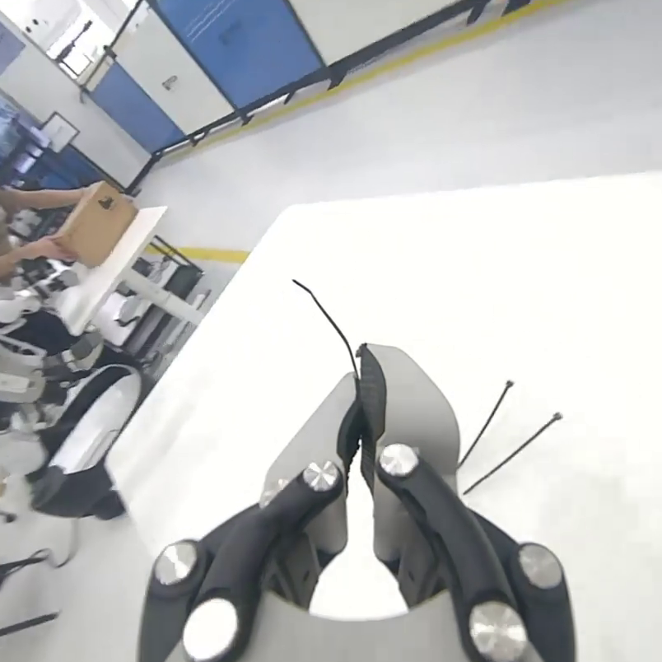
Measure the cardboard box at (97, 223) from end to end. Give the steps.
Real size ≈ 30.3 cm
Endpoints: (75, 253), (121, 193)
Size in the image = √((121 - 75)² + (253 - 193)²) = 76 px
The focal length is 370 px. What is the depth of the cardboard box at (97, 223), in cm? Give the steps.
Depth = focal length × real size / size in the image = 370 × 30.3 / 76 = 147.5 cm
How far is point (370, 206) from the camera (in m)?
0.557
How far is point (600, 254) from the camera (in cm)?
32.0
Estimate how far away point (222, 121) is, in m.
3.437
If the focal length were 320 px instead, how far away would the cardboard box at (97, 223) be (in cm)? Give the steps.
Depth = focal length × real size / size in the image = 320 × 30.3 / 76 = 127.6 cm
